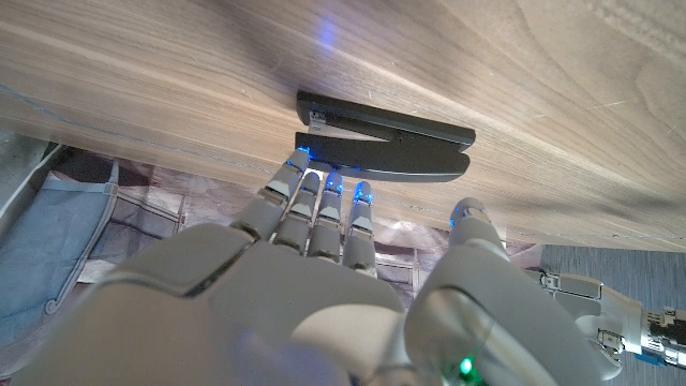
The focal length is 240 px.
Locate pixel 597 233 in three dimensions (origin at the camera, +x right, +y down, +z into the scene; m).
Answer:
(0.538, 0.063, 0.511)

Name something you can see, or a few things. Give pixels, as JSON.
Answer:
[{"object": "stapler", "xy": [383, 149]}]

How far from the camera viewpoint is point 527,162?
9.56 inches

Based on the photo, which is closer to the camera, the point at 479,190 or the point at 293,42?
the point at 293,42

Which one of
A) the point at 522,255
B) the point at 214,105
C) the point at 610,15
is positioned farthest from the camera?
the point at 522,255

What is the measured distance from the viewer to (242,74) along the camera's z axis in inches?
7.13

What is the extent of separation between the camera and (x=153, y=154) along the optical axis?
1.650ft

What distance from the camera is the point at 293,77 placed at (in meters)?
0.17

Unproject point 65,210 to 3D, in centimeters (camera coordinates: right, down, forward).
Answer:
(-65.1, 2.0, 55.0)

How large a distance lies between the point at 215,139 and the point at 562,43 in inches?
14.49

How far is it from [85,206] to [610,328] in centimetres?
105.1

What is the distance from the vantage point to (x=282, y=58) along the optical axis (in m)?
0.16

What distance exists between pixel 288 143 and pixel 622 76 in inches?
11.15

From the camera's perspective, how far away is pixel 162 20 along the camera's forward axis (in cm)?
14.2

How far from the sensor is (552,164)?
0.24 metres

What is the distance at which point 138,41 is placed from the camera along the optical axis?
6.44 inches

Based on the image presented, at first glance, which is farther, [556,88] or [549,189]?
[549,189]

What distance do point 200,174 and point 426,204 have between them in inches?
22.71
